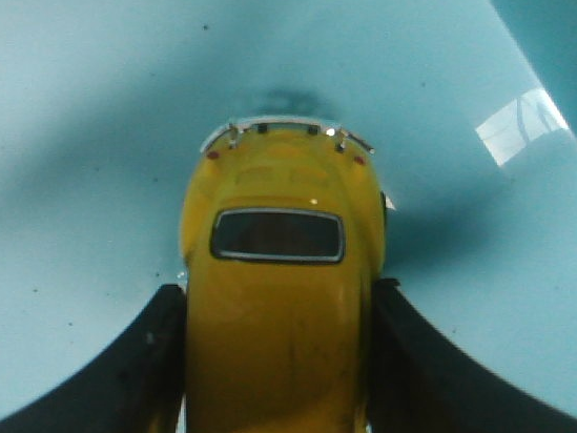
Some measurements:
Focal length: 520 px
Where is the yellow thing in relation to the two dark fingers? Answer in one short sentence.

It is between the two dark fingers.

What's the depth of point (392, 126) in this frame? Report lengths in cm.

14.0cm.

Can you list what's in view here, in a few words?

Yellow toy car, black gripper fingers, light blue surface

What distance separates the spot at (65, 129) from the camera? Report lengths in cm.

13.9cm.

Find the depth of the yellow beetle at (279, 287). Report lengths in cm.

9.9cm.

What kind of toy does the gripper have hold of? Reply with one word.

Car

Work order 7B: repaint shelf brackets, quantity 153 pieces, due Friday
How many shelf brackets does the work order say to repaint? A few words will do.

153 pieces

